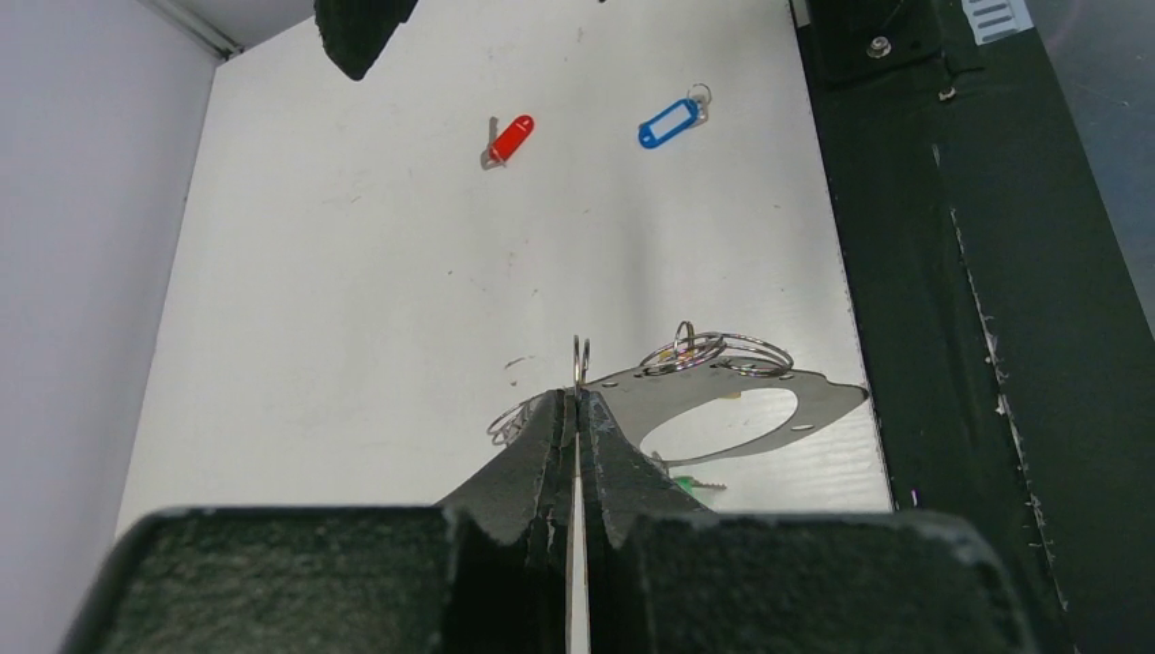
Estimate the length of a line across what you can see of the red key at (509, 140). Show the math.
True size ≈ 4.8 cm
Opposite edges: (491, 159), (532, 118)
Size in the image = √((532 - 491)² + (159 - 118)²) = 58 px
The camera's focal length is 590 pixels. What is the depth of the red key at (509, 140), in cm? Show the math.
Depth = focal length · true size / size in the image = 590 · 4.8 / 58 = 48.8 cm
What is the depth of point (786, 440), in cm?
34.4
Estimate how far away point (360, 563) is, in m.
0.03
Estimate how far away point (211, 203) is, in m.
0.69
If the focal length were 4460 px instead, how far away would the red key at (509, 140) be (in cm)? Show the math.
Depth = focal length · true size / size in the image = 4460 · 4.8 / 58 = 369.1 cm
